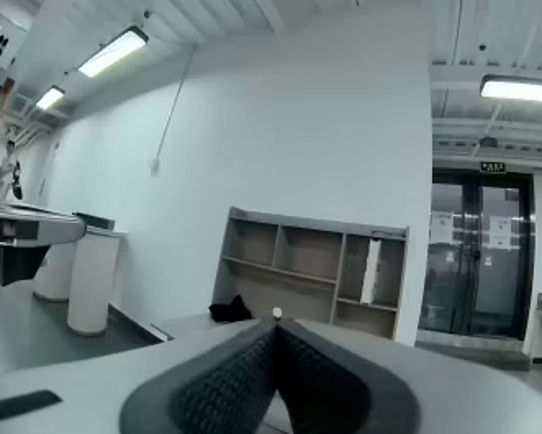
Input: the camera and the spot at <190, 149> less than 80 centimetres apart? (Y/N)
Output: N
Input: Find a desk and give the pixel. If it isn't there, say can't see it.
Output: <90, 282>
